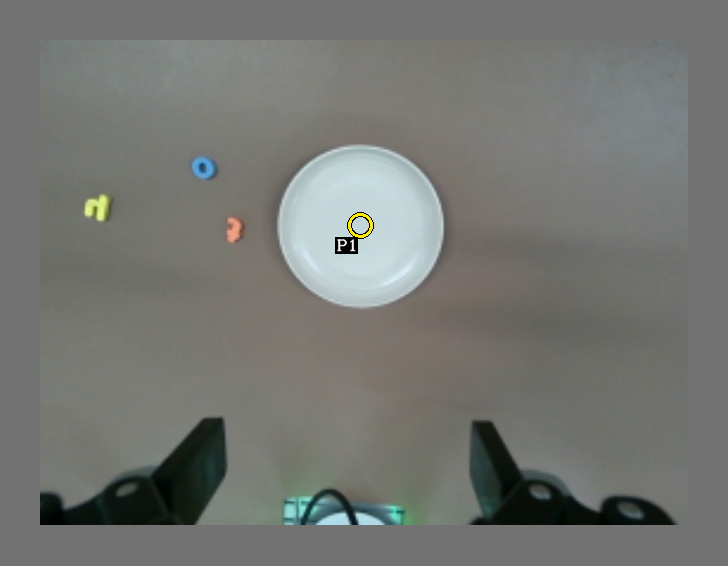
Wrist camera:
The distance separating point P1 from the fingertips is three hundred eighty-two millimetres.
